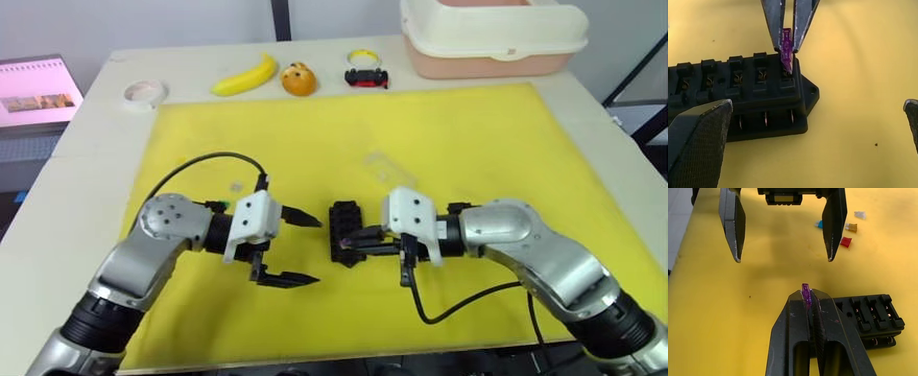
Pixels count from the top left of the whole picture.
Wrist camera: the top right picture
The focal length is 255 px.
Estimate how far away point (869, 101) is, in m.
0.155
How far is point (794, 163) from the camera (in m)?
0.138
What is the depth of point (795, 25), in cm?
12.3
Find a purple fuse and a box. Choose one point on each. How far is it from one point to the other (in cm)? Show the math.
Purple fuse: pixel (788, 51), depth ≈ 12.7 cm
Box: pixel (729, 94), depth ≈ 13.6 cm
Offset across the image ≈ 3.8 cm
Depth offset = 13.6 - 12.7 = 0.9 cm
Total distance = sqrt(offset across the image^2 + depth offset^2) = sqrt(3.8^2 + 0.9^2) = 3.9 cm
